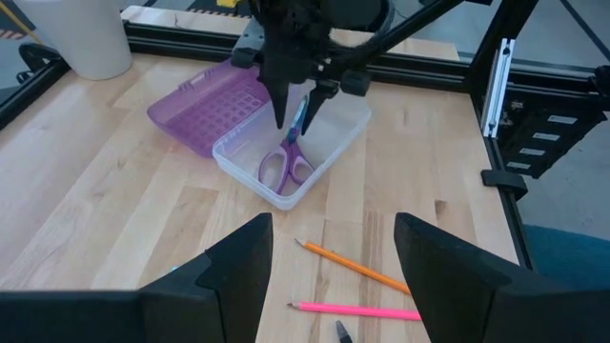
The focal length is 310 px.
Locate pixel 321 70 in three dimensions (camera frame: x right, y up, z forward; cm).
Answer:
(1.8, 12.7, 37.8)

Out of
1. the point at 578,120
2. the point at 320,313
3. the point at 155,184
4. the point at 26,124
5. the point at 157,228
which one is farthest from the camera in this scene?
the point at 578,120

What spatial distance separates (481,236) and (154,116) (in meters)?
0.47

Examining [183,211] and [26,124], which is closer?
[183,211]

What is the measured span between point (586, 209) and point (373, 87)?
1342 mm

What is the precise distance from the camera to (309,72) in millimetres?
335

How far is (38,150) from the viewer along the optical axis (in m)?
0.43

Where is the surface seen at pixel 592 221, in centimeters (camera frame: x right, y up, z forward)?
(117.7, -19.5, 126.1)

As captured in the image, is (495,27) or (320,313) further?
(495,27)

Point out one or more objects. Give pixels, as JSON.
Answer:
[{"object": "clear case", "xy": [329, 143]}]

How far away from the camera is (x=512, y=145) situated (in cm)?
60.9

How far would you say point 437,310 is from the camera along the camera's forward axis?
0.08m

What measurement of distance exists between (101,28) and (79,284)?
1.277 feet

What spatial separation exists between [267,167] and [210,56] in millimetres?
289

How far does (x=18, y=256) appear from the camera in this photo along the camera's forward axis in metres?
0.34

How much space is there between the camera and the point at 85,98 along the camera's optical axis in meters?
0.51

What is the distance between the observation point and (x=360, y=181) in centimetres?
42.2

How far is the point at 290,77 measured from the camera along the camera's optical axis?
0.34 metres
